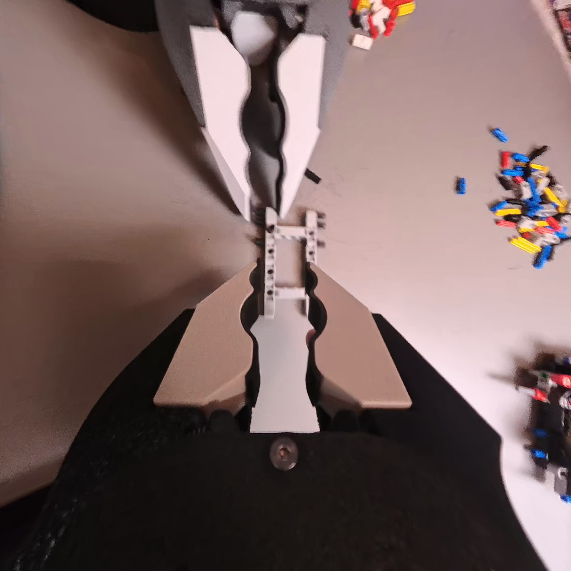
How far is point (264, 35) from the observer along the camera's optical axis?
137 millimetres

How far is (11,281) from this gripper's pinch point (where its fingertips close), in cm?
19.0

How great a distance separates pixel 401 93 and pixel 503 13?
16.4cm

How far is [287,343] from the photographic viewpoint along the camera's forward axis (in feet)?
0.615

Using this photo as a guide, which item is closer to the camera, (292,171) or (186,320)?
(186,320)

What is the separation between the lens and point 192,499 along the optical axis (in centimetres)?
4.3

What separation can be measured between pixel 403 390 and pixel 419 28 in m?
0.346

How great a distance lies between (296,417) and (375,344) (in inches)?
5.18

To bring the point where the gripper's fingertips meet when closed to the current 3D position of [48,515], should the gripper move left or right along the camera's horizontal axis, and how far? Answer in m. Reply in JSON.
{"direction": "left", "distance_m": 0.043}

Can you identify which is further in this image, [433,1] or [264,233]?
[433,1]

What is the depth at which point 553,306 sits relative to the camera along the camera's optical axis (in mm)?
224

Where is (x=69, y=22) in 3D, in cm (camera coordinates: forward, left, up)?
(19.0, 17.2, 20.8)

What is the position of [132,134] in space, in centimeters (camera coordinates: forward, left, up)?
(18.8, 12.0, 11.9)

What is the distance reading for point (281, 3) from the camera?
0.114 metres

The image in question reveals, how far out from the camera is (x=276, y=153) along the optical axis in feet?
0.665

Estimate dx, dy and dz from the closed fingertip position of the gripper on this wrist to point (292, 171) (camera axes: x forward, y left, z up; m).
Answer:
(0.009, -0.005, 0.062)

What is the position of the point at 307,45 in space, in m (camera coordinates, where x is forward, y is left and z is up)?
(0.127, -0.011, 0.127)

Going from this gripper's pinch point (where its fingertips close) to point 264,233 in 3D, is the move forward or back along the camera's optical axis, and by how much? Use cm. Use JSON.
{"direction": "forward", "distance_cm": 4.2}

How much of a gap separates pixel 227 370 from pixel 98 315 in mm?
153

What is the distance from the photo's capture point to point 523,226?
0.722 ft

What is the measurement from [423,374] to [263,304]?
0.131m

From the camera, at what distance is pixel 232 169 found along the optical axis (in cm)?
15.3

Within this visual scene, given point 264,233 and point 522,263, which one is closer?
point 264,233

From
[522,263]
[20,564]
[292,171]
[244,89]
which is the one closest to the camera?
[20,564]

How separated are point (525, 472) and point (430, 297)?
16.6 centimetres

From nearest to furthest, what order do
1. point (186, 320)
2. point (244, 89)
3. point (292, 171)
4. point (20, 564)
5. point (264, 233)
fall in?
point (20, 564) → point (186, 320) → point (244, 89) → point (292, 171) → point (264, 233)

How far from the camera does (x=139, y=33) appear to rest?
19.8 centimetres
